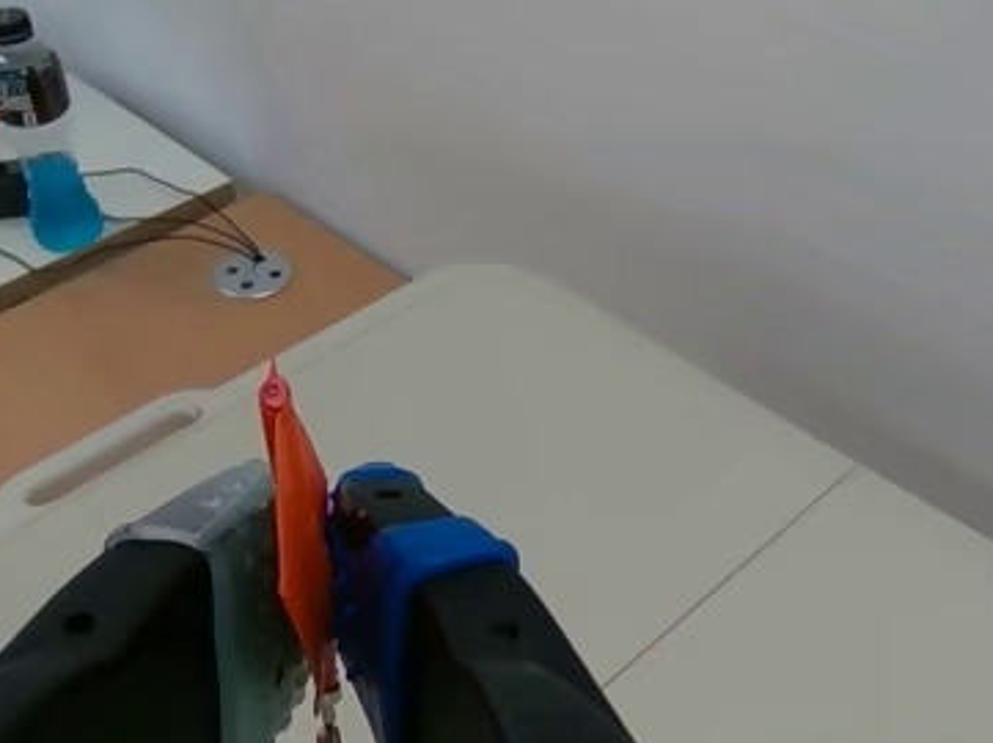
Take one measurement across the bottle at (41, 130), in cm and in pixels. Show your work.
True size ~ 22.7 cm
Edge pixels: (3, 8), (79, 247)
Apparent size = sqrt((79 - 3)**2 + (247 - 8)**2) = 251 px
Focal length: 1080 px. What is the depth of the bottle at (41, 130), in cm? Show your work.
Distance = focal length * true size / apparent size = 1080 * 22.7 / 251 = 97.7 cm
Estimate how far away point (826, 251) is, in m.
0.667
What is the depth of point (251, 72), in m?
1.045
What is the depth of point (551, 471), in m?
0.555
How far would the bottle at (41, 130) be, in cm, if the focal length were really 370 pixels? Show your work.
Distance = focal length * true size / apparent size = 370 * 22.7 / 251 = 33.5 cm
